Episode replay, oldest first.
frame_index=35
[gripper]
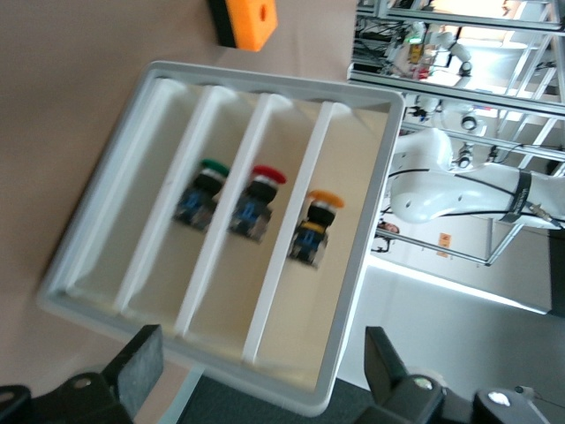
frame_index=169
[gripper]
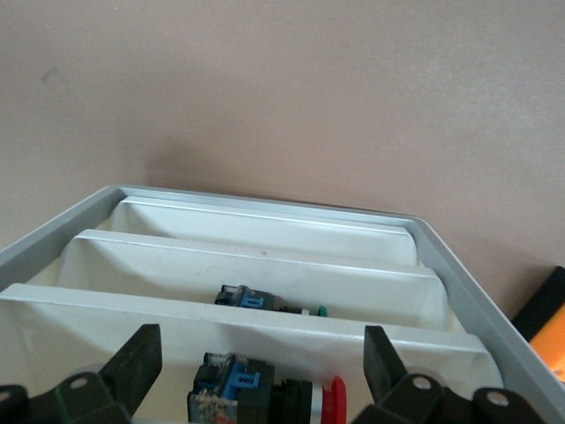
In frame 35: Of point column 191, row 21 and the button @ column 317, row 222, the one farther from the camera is point column 191, row 21.
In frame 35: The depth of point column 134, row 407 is 124 mm.
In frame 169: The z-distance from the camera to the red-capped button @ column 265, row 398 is 167 mm.
